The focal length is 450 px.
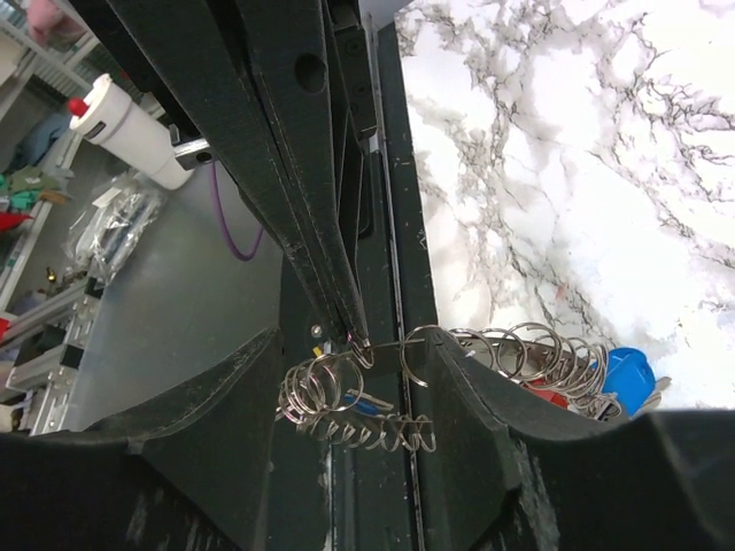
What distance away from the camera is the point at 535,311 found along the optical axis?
0.306 m

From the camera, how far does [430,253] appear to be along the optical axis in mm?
380

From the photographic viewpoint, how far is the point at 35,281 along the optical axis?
1.845 m

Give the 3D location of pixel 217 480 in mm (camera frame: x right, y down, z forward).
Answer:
(-28, 38, 83)

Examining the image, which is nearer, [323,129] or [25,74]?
[323,129]

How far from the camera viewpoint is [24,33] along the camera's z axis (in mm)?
2004

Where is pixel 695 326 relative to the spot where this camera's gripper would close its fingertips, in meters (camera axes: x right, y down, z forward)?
(0.189, 0.008, 0.102)

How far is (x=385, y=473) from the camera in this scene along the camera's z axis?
314 millimetres

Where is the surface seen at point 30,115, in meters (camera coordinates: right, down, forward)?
(-1.776, -0.849, 2.326)

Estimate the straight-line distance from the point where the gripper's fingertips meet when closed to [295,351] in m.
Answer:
0.273

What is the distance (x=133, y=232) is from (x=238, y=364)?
0.671 m

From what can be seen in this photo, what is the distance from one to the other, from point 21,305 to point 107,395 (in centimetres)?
163.4

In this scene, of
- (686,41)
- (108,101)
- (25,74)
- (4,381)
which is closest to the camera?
(686,41)

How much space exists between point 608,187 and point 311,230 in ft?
0.883

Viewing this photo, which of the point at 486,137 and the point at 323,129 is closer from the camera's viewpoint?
the point at 323,129

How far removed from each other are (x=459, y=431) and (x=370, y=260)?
33.1 centimetres

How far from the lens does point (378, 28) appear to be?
622 mm

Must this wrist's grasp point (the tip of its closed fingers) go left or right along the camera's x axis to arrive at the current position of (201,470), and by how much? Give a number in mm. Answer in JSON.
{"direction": "left", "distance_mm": 23}

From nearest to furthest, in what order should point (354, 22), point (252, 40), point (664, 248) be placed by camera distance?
point (252, 40) < point (354, 22) < point (664, 248)

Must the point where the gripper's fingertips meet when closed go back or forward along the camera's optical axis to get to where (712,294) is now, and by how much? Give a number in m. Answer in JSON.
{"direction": "forward", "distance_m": 0.104}

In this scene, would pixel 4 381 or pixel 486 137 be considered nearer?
pixel 486 137

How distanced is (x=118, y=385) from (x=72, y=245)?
27.8 cm

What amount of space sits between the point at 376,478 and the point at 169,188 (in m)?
0.595

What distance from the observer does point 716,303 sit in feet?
0.820

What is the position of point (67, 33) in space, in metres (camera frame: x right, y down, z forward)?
(-1.398, -1.125, 2.054)

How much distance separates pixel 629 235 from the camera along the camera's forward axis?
0.963ft

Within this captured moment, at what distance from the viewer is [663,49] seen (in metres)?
0.343
